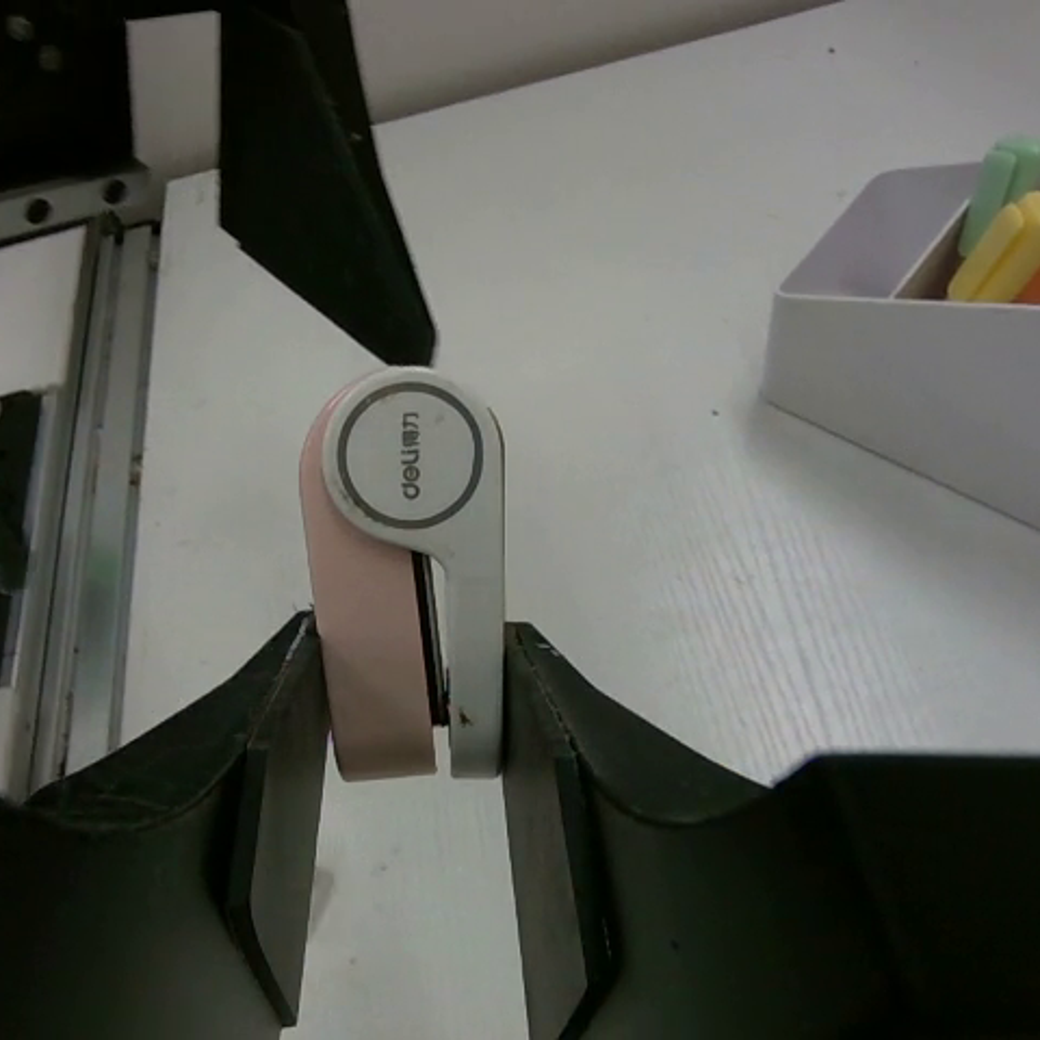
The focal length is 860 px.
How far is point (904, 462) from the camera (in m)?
0.380
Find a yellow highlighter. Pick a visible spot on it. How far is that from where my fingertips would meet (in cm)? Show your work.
Where the fingertips would meet: at (413, 636), depth ≈ 14.9 cm
Yellow highlighter: at (1030, 228), depth ≈ 29.7 cm
Forward = object depth − fingertip depth = 29.7 − 14.9 = 14.8 cm
Right of the fingertips ≈ 21.7 cm
Down from the fingertips ≈ -12.2 cm
Distance = √(forward² + right² + down²) = √(14.8² + 21.7² + (-12.2)²) = 29.0 cm
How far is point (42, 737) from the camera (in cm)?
41.0
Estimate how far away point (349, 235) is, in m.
0.185
